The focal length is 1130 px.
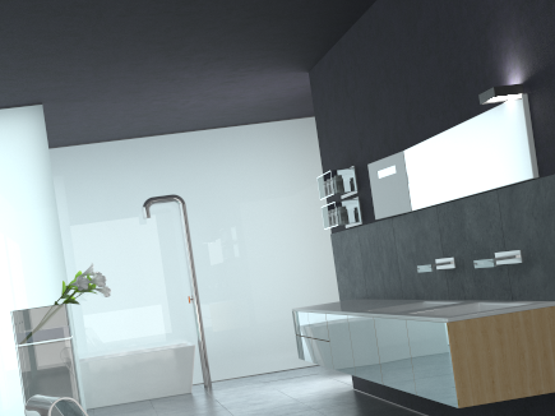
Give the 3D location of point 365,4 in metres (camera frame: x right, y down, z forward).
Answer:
(0.80, -1.83, 10.35)

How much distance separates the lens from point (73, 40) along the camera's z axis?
1010 cm

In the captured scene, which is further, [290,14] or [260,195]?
[260,195]

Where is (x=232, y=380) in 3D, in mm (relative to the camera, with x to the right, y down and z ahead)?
(-659, 2555, 16588)

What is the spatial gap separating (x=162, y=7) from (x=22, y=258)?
14.9 ft

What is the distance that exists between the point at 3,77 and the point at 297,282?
278 inches

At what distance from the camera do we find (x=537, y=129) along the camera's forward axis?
23.1ft

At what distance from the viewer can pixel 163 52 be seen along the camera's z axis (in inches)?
441

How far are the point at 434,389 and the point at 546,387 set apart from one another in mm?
747

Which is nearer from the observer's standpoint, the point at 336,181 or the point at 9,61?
the point at 9,61

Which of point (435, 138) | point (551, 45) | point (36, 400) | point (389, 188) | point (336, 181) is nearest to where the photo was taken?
point (551, 45)

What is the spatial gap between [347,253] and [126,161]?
540cm

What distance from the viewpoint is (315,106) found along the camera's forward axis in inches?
526

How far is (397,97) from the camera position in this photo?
9.98 m

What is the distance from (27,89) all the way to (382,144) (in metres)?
3.95

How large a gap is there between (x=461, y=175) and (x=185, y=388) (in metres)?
8.12

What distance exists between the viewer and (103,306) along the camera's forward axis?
54.8 feet

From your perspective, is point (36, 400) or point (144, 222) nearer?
point (36, 400)

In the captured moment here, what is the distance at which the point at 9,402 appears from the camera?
12671 mm

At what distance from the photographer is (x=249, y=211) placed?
17151 millimetres

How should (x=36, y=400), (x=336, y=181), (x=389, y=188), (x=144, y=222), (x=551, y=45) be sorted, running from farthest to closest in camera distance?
(x=144, y=222) → (x=336, y=181) → (x=389, y=188) → (x=36, y=400) → (x=551, y=45)

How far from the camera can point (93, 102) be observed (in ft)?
44.2

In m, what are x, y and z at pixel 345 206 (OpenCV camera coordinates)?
(0.70, -0.02, 11.80)
